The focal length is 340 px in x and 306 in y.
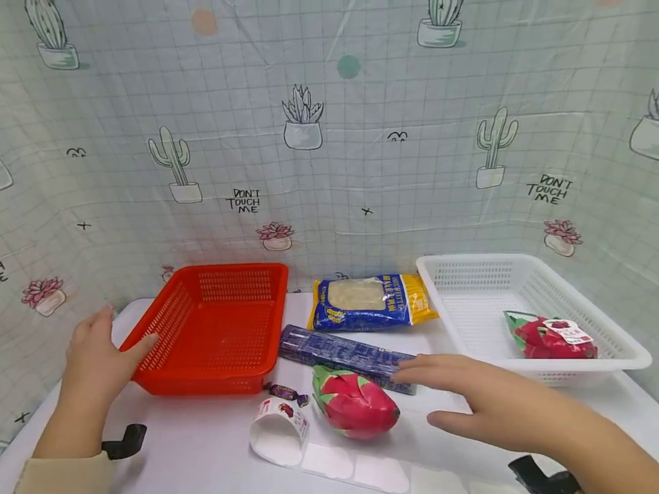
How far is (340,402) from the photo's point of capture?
18.59 inches

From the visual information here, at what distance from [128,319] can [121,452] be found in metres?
0.40

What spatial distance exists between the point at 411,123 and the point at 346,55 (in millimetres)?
169

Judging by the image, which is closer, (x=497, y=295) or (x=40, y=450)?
(x=40, y=450)

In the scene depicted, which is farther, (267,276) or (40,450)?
(267,276)

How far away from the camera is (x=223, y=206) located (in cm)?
67.8

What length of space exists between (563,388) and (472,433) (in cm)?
33.8

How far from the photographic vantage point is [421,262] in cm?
76.5

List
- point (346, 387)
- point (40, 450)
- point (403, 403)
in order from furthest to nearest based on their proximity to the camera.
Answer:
point (403, 403) → point (346, 387) → point (40, 450)

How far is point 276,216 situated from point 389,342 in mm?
365

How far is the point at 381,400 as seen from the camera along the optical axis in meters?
0.47

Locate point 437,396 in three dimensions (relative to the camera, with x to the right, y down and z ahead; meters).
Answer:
(0.176, 0.273, 0.564)

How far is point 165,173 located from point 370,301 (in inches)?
19.97

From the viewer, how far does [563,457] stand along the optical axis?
0.963 feet

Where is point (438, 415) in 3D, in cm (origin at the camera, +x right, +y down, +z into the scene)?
(11.4, 20.0, 36.5)

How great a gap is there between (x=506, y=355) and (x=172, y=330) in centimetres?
64.5

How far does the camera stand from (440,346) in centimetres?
66.9

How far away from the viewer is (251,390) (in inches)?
21.38

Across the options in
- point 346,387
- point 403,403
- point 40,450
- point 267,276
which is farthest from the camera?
point 267,276

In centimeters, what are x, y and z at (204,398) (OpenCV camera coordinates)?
(-20.6, 27.7, 53.4)

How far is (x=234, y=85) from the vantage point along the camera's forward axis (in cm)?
55.8

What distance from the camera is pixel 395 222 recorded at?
0.74 meters

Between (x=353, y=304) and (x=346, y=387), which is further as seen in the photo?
(x=353, y=304)
